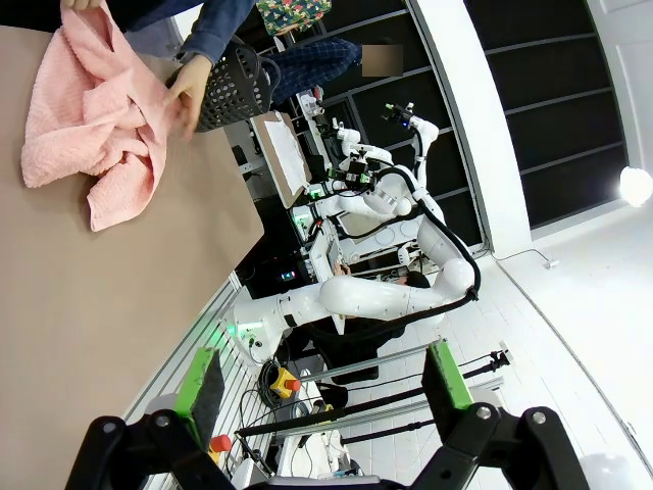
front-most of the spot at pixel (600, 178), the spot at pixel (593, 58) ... The spot at pixel (593, 58).
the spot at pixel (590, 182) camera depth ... 412cm.
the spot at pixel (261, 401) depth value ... 110cm.
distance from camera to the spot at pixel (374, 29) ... 404cm.
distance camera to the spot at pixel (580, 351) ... 237cm.
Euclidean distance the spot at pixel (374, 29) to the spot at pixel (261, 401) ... 446cm.
